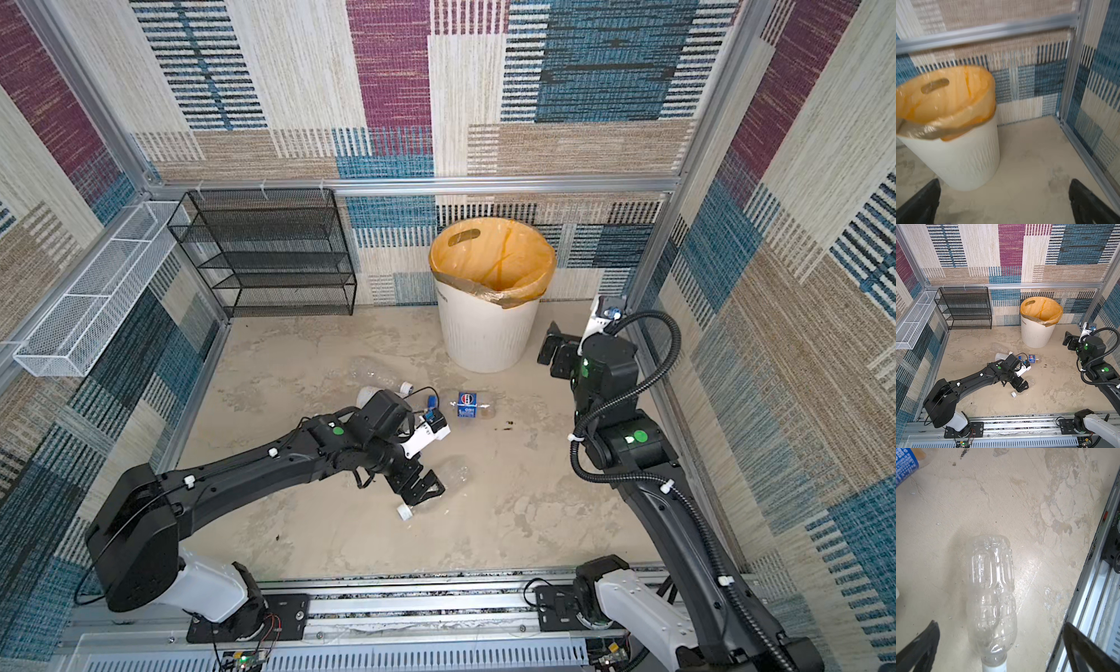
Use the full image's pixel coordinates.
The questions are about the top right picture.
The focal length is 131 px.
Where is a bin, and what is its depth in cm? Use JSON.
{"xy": [958, 157], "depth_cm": 30.3}
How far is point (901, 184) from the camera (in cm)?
47.1
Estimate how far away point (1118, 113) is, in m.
0.364
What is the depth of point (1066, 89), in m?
0.557
